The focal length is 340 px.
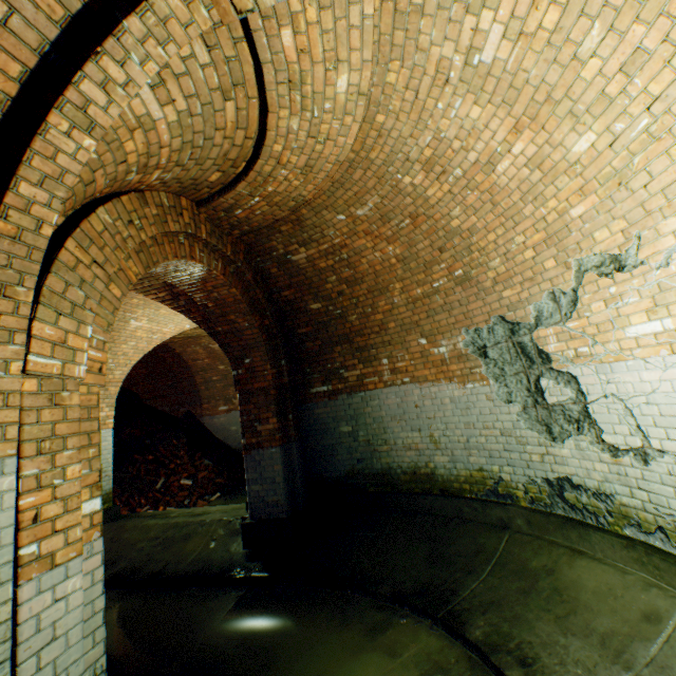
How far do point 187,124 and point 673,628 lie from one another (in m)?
5.24

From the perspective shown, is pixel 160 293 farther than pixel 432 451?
Yes

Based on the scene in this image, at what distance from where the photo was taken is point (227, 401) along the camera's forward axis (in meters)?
12.0

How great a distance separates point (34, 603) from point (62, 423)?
0.97 meters

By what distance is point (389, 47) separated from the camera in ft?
8.28

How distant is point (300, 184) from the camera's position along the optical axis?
12.6 feet

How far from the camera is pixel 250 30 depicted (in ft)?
7.21

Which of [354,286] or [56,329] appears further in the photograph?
[354,286]

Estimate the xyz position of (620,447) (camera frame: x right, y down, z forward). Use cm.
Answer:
(256, 99, 306)

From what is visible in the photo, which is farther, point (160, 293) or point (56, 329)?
point (160, 293)

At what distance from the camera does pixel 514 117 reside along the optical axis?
2.72 m

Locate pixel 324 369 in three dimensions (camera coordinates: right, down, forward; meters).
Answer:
(-0.24, 0.56, 6.09)

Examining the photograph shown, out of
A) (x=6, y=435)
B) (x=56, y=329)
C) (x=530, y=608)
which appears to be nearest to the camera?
(x=6, y=435)

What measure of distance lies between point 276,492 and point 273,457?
54 centimetres

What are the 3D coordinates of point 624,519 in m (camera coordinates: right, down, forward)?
(2.62, 1.66, 3.09)

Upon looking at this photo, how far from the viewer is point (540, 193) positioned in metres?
3.08

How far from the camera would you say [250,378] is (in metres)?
5.76

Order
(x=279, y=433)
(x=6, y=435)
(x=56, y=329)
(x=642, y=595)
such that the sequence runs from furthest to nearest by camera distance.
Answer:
(x=279, y=433), (x=642, y=595), (x=56, y=329), (x=6, y=435)

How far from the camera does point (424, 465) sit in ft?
17.0

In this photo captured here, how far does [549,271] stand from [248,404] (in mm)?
4702

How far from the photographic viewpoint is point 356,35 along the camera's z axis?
2.32m

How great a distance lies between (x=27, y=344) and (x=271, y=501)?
4.35m

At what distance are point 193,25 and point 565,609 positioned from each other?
5150mm
